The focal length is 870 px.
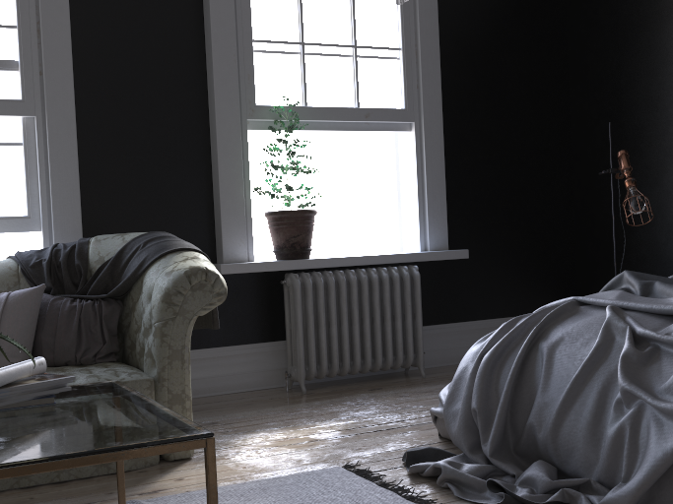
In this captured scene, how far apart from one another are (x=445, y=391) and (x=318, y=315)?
6.21 ft

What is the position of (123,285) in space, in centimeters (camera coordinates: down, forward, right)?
(18, 460, -113)

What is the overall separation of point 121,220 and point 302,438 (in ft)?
6.86

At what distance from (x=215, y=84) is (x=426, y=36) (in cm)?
176

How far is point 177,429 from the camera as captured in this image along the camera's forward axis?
227 cm

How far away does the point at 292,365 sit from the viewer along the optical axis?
6100mm

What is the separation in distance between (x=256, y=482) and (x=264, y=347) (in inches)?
97.4

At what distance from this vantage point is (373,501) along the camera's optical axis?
342 cm

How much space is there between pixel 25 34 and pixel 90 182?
3.25ft

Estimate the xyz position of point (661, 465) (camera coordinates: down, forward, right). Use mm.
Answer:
(722, 2968, 1099)

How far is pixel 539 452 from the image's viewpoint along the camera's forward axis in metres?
3.63

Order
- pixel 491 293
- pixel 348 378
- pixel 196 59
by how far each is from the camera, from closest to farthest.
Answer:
pixel 196 59 → pixel 348 378 → pixel 491 293

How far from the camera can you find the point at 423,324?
683 centimetres

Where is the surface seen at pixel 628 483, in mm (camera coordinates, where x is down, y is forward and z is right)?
(813, 3068, 1021)

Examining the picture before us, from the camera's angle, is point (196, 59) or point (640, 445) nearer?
point (640, 445)

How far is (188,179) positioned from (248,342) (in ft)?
3.99

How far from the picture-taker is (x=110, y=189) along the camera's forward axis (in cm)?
574

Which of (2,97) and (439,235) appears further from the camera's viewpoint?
(439,235)

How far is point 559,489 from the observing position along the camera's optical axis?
3366 millimetres

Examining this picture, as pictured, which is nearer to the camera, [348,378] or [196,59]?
[196,59]

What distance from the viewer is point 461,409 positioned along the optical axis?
3882 mm

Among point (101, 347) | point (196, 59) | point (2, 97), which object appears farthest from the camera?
point (196, 59)

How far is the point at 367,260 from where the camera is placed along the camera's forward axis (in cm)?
627
